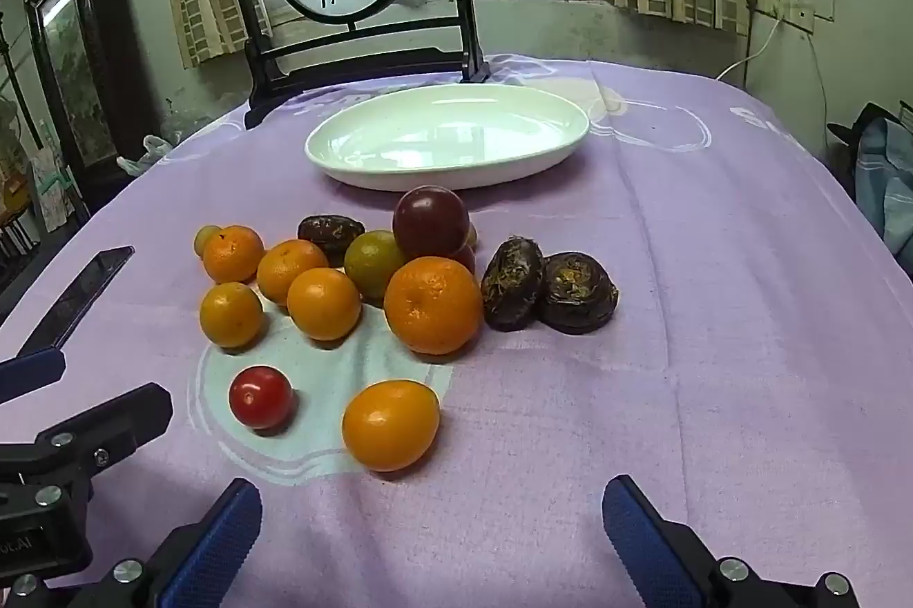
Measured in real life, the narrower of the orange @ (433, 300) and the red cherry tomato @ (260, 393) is the red cherry tomato.
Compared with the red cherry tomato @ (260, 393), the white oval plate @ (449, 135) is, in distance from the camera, farther.
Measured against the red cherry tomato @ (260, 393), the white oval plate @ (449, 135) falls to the right in the image.
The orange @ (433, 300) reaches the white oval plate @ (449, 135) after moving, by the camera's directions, 0.6 inches right, 7.7 inches up and 7.6 inches forward.
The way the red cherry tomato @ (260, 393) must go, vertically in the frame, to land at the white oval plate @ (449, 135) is up.
